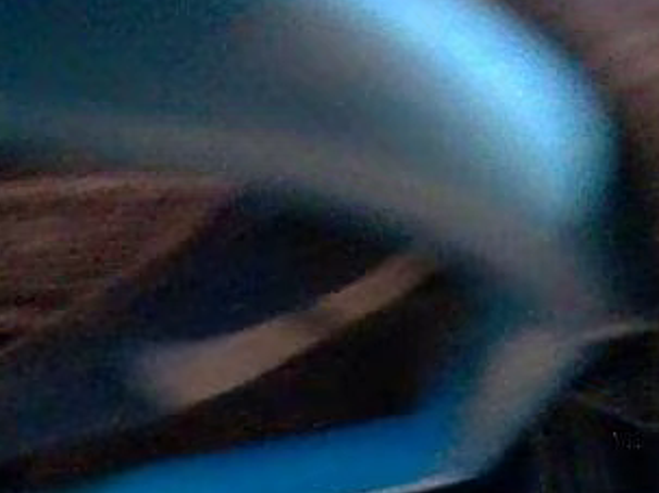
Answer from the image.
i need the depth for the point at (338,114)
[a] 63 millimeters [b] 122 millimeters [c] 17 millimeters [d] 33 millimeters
[a]
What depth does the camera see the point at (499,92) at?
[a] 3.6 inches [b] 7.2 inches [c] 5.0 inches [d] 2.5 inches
[d]
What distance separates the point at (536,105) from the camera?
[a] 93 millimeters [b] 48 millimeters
[b]
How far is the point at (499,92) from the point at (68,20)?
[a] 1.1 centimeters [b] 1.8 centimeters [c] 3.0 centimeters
[c]
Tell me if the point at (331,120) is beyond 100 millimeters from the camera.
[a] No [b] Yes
[a]
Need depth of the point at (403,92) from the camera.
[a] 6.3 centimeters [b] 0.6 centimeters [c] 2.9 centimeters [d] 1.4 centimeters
[a]
